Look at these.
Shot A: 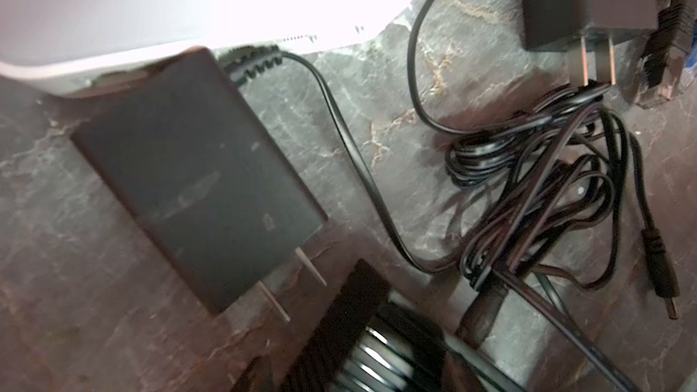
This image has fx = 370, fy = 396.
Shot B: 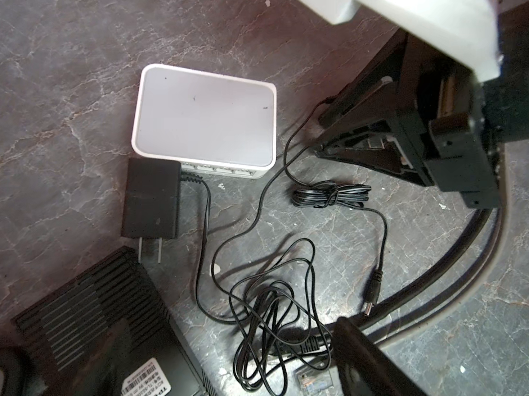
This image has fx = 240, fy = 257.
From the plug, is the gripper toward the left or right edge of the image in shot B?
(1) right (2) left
(1)
